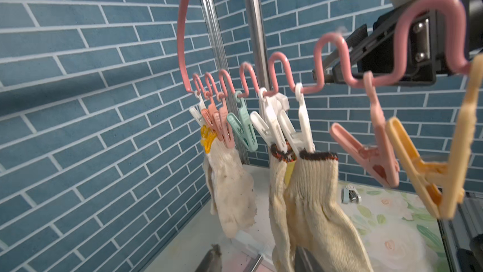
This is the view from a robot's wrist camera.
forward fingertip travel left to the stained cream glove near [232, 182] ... 18.8 cm.
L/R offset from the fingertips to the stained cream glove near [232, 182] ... Left: 4.0 cm.
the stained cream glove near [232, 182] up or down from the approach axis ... Down.
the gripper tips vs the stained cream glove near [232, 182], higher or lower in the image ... Lower.
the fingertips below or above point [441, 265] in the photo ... Above.
